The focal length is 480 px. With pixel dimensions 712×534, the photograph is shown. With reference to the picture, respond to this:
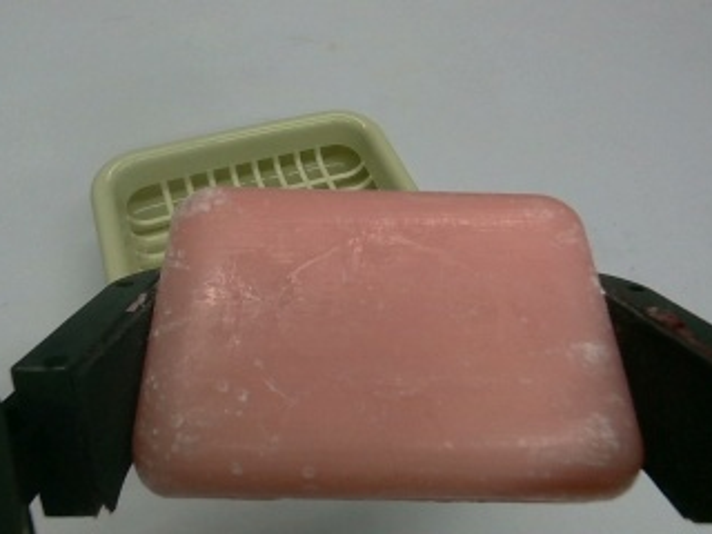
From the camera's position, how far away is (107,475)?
0.065 meters

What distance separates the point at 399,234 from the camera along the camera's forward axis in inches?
3.03

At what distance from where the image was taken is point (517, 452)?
0.213 ft

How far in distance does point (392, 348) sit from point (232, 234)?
0.097 feet

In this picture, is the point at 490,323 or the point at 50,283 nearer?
the point at 490,323

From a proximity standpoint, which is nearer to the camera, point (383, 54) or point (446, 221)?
point (446, 221)

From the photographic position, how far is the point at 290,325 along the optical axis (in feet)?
0.224

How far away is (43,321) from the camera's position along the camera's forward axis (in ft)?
0.584

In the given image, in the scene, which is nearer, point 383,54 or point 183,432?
point 183,432

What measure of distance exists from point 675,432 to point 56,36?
33.1 cm

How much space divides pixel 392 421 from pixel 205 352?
0.089 feet

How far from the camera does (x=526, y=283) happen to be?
0.076 m

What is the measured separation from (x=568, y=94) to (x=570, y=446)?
0.283 m

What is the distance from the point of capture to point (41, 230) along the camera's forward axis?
0.199 metres

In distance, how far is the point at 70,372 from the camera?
0.058 m

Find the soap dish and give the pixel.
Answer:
[185,190]

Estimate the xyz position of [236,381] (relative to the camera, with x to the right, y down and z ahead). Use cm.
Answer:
(-1.6, 1.5, 6.4)

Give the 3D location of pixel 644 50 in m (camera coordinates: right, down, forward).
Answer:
(0.193, -0.146, 0.337)
